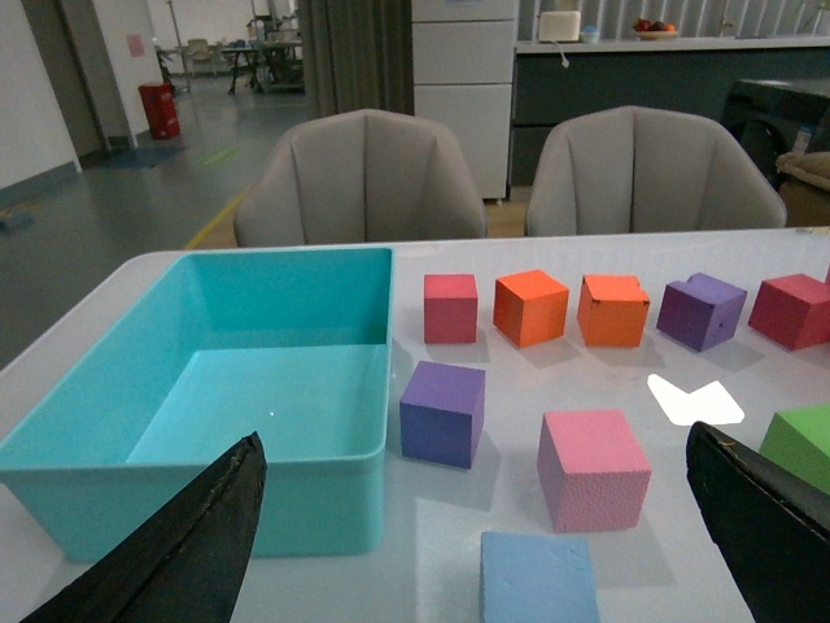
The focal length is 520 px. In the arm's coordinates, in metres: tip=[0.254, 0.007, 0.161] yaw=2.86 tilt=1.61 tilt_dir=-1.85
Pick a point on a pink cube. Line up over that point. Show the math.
Pink cube: at (593, 469)
Where the gripper would land: below the image
Gap right in the image ≈ 0.114 m
Gap up in the image ≈ 0.175 m
Image right, in the arm's axes = (cos(yaw), sin(yaw)) = (cos(2.86), sin(2.86)) = (-0.961, 0.278)
Image up, in the arm's axes = (-sin(yaw), cos(yaw)) = (-0.278, -0.961)
Move = gap right · image right + gap up · image up = 0.114 · (-0.961, 0.278) + 0.175 · (-0.278, -0.961) = (-0.158, -0.136) m
Goal = tip + move = (0.254, 0.007) + (-0.158, -0.136) = (0.096, -0.129) m
Distance to move = √((-0.158)² + (-0.136)²) = 0.208 m
Lined up already (within 0.02 m)? 0.208 ≥ 0.02, so no
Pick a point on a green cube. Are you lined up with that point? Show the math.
Green cube: at (803, 443)
Where the gripper would land: below the image
Gap right in the image ≈ 0.270 m
Gap up in the image ≈ 0.197 m
Image right, in the arm's axes = (cos(yaw), sin(yaw)) = (cos(2.86), sin(2.86)) = (-0.961, 0.278)
Image up, in the arm's axes = (-sin(yaw), cos(yaw)) = (-0.278, -0.961)
Move = gap right · image right + gap up · image up = 0.270 · (-0.961, 0.278) + 0.197 · (-0.278, -0.961) = (-0.314, -0.114) m
Goal = tip + move = (0.254, 0.007) + (-0.314, -0.114) = (-0.060, -0.107) m
Distance to move = √((-0.314)² + (-0.114)²) = 0.334 m
Lined up (within 0.02 m)? 0.334 ≥ 0.02, so no
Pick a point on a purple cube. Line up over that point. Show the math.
Purple cube: at (441, 413)
Where the gripper would land: below the image
Gap right in the image ≈ 0.018 m
Gap up in the image ≈ 0.237 m
Image right, in the arm's axes = (cos(yaw), sin(yaw)) = (cos(2.86), sin(2.86)) = (-0.961, 0.278)
Image up, in the arm's axes = (-sin(yaw), cos(yaw)) = (-0.278, -0.961)
Move = gap right · image right + gap up · image up = 0.018 · (-0.961, 0.278) + 0.237 · (-0.278, -0.961) = (-0.083, -0.223) m
Goal = tip + move = (0.254, 0.007) + (-0.083, -0.223) = (0.171, -0.216) m
Distance to move = √((-0.083)² + (-0.223)²) = 0.238 m
Lined up already (within 0.02 m)? 0.238 ≥ 0.02, so no
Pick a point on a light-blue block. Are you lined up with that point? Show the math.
Light-blue block: at (538, 579)
Where the gripper would land: below the image
Gap right in the image ≈ 0.063 m
Gap up in the image ≈ 0.098 m
Image right, in the arm's axes = (cos(yaw), sin(yaw)) = (cos(2.86), sin(2.86)) = (-0.961, 0.278)
Image up, in the arm's axes = (-sin(yaw), cos(yaw)) = (-0.278, -0.961)
Move = gap right · image right + gap up · image up = 0.063 · (-0.961, 0.278) + 0.098 · (-0.278, -0.961) = (-0.088, -0.077) m
Goal = tip + move = (0.254, 0.007) + (-0.088, -0.077) = (0.166, -0.070) m
Distance to move = √((-0.088)² + (-0.077)²) = 0.117 m
Lined up (within 0.02 m)? 0.117 ≥ 0.02, so no
